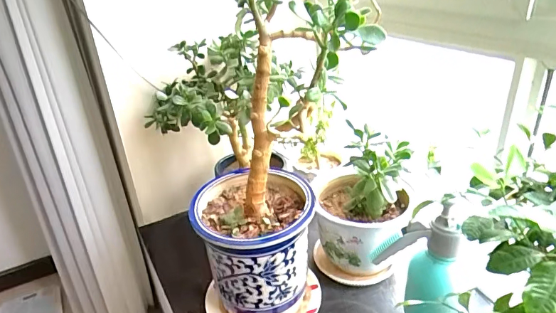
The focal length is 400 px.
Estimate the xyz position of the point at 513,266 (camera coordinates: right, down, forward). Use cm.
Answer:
(22.6, 10.5, 38.0)

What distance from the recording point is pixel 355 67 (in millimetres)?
964

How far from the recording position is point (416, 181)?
3.017 ft

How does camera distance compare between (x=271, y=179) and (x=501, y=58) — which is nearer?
(x=501, y=58)

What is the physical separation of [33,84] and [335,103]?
0.904 metres

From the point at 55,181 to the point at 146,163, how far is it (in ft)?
1.239

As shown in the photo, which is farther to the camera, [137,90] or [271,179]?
[137,90]

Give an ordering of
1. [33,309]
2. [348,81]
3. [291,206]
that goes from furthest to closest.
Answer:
1. [33,309]
2. [348,81]
3. [291,206]

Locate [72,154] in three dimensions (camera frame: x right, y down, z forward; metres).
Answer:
(-0.679, -0.006, 1.313)

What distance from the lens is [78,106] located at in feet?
3.995

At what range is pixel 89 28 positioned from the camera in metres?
0.932

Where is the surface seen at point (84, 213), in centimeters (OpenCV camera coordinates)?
(-70.5, 20.8, 144.3)

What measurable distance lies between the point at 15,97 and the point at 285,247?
1003 mm

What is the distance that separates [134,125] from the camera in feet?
3.808

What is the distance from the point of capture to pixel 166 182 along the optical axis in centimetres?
134.8

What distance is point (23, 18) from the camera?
3.432ft

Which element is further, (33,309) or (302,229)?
(33,309)

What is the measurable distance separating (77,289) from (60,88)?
871mm

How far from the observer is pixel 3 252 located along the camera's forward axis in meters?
1.851

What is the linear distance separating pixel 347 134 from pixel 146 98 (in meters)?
0.607

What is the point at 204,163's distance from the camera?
1.288 meters

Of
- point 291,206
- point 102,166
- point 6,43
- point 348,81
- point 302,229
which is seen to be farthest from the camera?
point 102,166

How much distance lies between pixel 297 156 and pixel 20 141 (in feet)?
3.054
